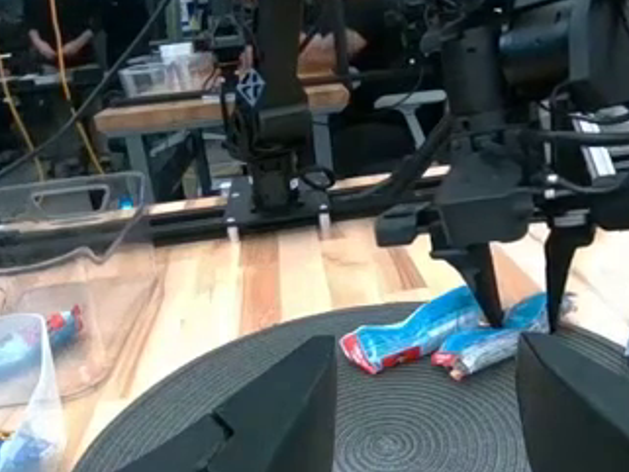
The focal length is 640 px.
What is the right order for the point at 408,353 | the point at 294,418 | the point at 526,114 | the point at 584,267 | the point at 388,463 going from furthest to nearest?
the point at 584,267 → the point at 408,353 → the point at 526,114 → the point at 388,463 → the point at 294,418

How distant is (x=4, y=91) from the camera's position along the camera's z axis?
11.142ft

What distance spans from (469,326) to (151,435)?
0.224 meters

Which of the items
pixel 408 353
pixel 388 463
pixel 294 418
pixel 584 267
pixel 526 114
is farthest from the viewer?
pixel 584 267

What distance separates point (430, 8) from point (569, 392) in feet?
1.217

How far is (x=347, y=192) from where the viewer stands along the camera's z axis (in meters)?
0.783

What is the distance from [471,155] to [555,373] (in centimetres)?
32.1

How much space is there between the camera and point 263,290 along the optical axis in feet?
1.947

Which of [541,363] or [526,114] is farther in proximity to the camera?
[526,114]

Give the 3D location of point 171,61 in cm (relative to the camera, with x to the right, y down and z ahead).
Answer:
(-43.3, -53.5, 201.4)

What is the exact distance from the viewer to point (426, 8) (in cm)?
41.6

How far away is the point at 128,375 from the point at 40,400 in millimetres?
115

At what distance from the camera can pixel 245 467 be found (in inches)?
2.46

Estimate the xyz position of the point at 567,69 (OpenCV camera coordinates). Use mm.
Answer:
(136, -89, 331)

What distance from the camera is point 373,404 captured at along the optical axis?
0.399 m

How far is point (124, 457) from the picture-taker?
0.384m

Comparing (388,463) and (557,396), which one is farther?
(388,463)

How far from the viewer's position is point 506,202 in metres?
0.351

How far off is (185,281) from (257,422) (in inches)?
22.75

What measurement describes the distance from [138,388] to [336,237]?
0.999 ft

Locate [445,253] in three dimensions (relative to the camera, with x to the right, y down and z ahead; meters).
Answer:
(0.090, 0.012, 0.426)

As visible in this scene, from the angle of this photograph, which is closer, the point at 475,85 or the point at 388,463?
the point at 388,463

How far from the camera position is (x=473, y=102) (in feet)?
1.284
